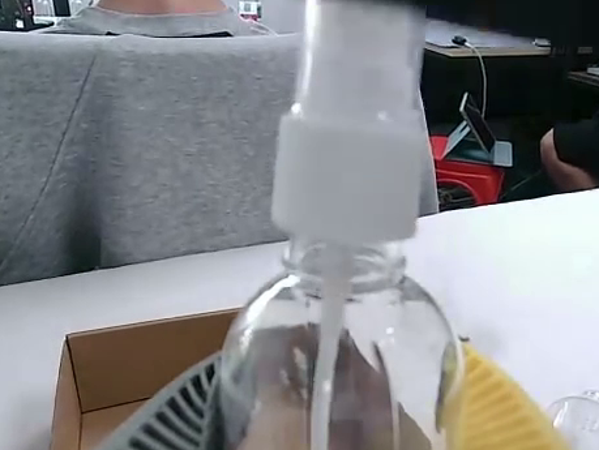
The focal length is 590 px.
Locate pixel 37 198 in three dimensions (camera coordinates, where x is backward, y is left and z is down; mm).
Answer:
(-473, 205, -20)

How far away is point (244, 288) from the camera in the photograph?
1.509 ft

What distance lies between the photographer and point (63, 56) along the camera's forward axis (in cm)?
43.0

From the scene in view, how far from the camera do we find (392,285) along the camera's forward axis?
0.319ft

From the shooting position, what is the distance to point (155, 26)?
19.19 inches

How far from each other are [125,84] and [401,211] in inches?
15.72

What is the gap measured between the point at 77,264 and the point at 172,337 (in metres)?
0.216

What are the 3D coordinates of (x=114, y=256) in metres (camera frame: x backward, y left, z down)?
(-0.506, 0.157, 0.027)

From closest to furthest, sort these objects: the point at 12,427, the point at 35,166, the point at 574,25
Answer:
the point at 574,25
the point at 12,427
the point at 35,166

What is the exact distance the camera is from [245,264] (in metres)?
0.498

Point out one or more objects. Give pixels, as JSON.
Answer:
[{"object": "clear bottle", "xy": [342, 391]}]

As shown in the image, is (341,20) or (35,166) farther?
(35,166)

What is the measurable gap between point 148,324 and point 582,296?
323 millimetres

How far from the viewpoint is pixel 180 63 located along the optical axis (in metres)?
0.455

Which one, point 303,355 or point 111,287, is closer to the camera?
point 303,355

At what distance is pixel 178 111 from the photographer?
46.7 cm

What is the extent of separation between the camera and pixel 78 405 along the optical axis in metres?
0.326

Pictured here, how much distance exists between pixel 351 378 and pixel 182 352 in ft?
0.870
